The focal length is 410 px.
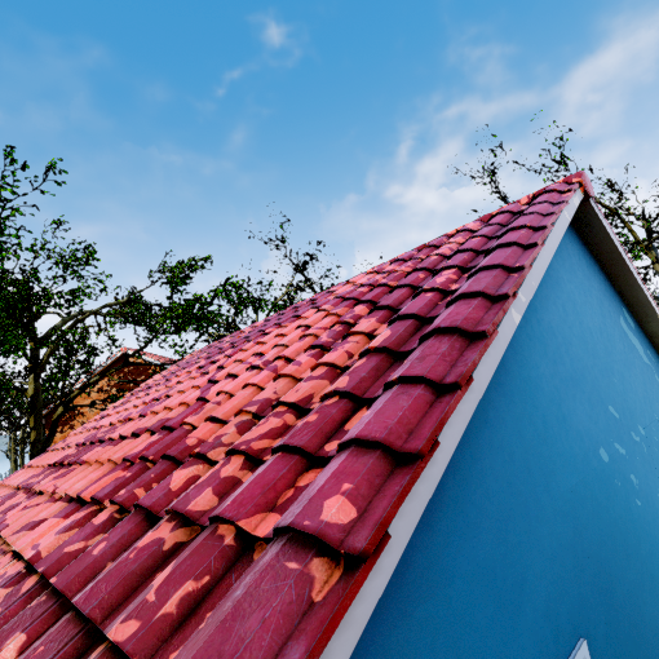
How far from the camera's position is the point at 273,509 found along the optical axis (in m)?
1.90

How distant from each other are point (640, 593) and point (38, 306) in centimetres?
1807

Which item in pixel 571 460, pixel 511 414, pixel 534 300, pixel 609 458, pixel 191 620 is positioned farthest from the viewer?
pixel 609 458

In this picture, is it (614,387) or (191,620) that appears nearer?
(191,620)

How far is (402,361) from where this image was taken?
107 inches

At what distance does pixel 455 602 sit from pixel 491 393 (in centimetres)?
131

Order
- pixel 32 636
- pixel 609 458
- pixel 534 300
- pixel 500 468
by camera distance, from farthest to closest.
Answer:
pixel 609 458, pixel 534 300, pixel 500 468, pixel 32 636

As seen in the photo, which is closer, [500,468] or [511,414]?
[500,468]

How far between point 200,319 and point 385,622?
15.1 metres

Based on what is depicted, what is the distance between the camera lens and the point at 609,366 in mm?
4998

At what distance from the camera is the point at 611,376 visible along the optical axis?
16.3ft

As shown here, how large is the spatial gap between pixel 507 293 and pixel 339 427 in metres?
1.41

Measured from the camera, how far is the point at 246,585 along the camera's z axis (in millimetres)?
1398

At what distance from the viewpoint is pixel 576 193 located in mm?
4762

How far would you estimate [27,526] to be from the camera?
3893mm

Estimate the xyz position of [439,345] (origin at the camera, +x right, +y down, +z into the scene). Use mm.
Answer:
(639, 96, 2364)

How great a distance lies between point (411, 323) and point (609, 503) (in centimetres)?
277

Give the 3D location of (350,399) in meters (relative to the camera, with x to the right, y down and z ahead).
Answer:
(0.13, 0.42, 2.47)

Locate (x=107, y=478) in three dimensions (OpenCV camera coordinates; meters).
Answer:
(-2.08, 1.41, 3.93)

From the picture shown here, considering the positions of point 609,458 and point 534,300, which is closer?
point 534,300

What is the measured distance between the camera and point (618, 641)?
3260mm

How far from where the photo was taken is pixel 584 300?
4.97 metres

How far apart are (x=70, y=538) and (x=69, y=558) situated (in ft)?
0.61
